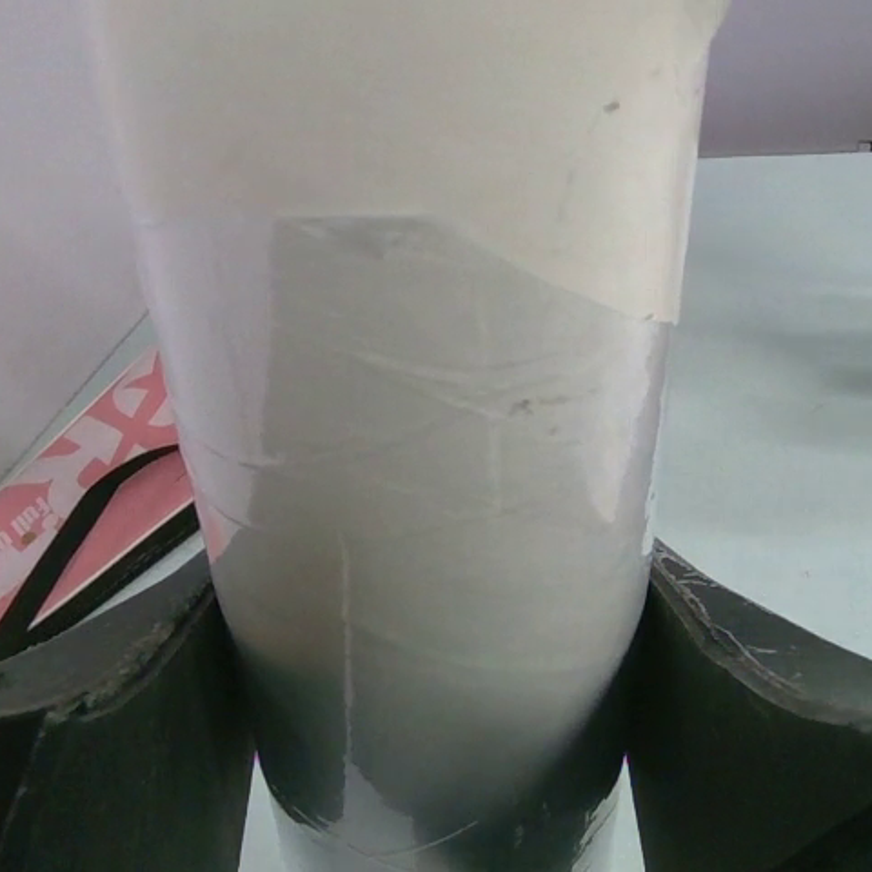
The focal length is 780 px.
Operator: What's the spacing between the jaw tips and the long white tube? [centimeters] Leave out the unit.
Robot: 9.6
